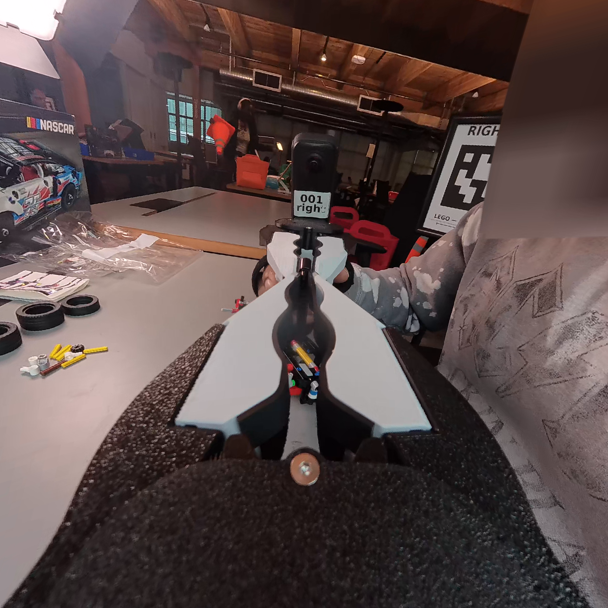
| closer to viewer the long black Lego assembly at (x=304, y=369) vs the grey table at (x=146, y=327) | the long black Lego assembly |
| estimated depth of the sticker sheet at (x=39, y=285) | 418 millimetres |
| the grey table at (x=146, y=327)–the sticker sheet at (x=39, y=285) distance | 202 millimetres |
| the spot at pixel (x=90, y=389) distance from the long black Lego assembly at (x=304, y=369) | 228 millimetres |
| closer: the spot at pixel (x=17, y=256) or the spot at pixel (x=451, y=286) | the spot at pixel (x=451, y=286) |
| camera range to the spot at pixel (x=90, y=389) | 281 millimetres |
| front-most of the spot at pixel (x=83, y=119), the spot at pixel (x=605, y=474) | the spot at pixel (x=605, y=474) |
